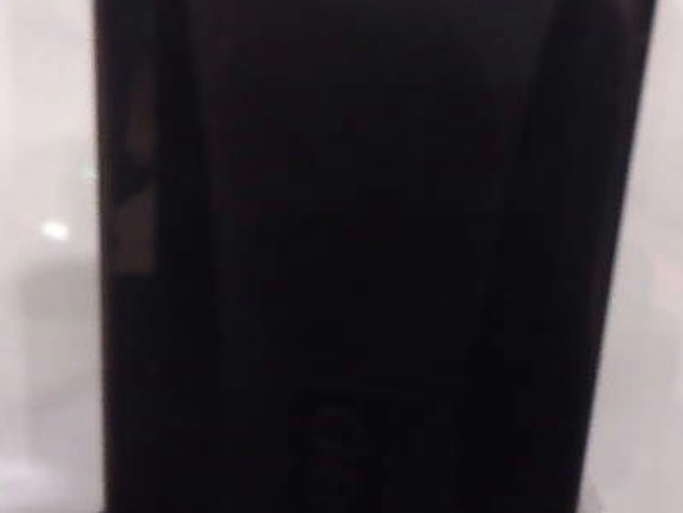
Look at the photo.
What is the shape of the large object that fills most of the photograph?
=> It has long, nearly straight sides and becomes narrower towards the bottom of the photograph.
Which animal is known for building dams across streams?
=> The beaver
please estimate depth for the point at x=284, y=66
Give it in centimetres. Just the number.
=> 7.3
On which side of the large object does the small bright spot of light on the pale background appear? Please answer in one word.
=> Left
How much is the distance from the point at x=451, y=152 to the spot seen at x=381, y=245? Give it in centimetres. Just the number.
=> 1.2
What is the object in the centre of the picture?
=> It is a smooth, black object whose exact identity is unclear.
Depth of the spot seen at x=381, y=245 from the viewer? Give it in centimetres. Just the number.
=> 7.7
